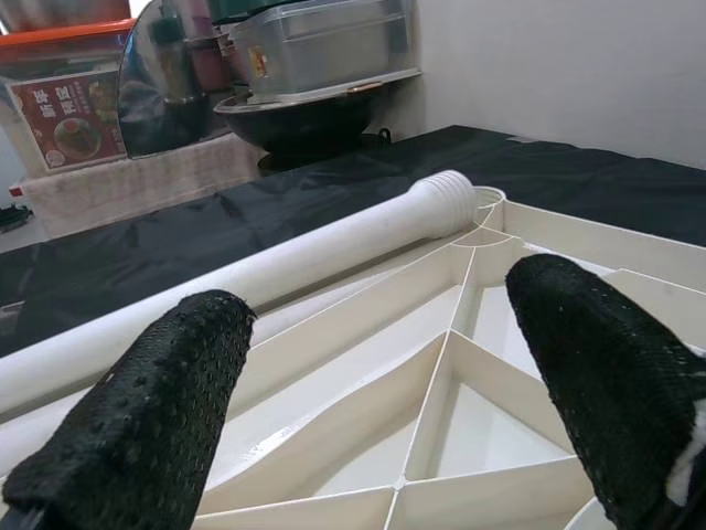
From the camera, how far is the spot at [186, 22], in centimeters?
The range from the camera to the spot at [186, 22] is 106.3 centimeters.

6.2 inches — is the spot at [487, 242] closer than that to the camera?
no

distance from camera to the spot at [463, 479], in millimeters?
The camera is separated from the spot at [463, 479] by 175 millimeters.

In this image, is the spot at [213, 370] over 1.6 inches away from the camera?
yes

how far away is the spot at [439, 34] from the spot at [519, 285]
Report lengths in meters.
Taking depth into account, the spot at [519, 285] and the spot at [439, 34] are 0.803 meters apart.

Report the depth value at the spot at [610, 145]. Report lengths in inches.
The z-distance from the camera to the spot at [610, 145] is 22.3 inches.

